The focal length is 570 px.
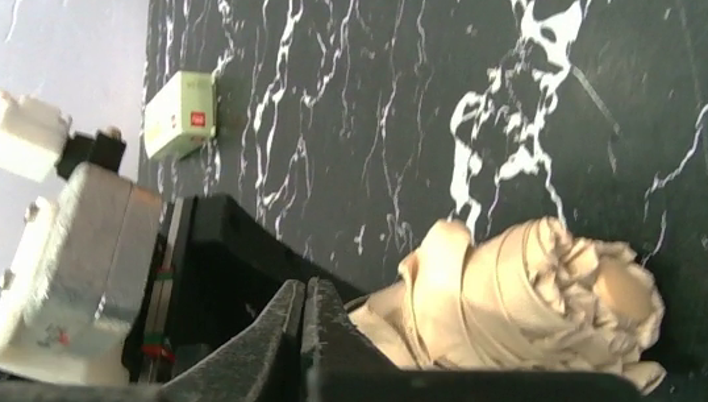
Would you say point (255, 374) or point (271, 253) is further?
point (271, 253)

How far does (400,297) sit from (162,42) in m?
0.549

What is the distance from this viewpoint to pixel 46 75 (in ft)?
2.300

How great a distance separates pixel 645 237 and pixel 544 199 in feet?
0.136

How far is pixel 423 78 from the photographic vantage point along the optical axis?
10.99 inches

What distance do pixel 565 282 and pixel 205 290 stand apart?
0.397 feet

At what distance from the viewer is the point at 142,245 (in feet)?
0.477

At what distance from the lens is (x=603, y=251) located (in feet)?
0.564

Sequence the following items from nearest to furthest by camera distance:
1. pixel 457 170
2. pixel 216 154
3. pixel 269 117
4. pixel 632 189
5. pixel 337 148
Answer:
pixel 632 189 < pixel 457 170 < pixel 337 148 < pixel 269 117 < pixel 216 154

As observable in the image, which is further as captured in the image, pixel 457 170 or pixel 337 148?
pixel 337 148

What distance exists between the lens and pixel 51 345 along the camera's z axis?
5.66 inches

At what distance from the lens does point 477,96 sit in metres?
0.250

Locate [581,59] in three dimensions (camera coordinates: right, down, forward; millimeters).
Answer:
(81, -50, 209)

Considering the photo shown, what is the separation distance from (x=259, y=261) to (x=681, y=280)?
0.141 meters

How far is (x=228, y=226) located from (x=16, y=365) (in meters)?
0.081

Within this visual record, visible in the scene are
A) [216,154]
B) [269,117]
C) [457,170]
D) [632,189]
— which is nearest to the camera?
[632,189]

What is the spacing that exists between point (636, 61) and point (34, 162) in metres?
0.187

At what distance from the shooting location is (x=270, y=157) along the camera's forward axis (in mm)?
414

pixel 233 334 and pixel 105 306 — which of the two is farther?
pixel 233 334

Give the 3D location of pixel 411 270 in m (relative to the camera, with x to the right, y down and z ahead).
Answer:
(0.020, 0.024, 0.198)

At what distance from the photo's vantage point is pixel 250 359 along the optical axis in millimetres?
89

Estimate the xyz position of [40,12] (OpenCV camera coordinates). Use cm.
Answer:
(-38.1, -22.8, 68.3)

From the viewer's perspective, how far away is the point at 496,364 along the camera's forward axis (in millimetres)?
166
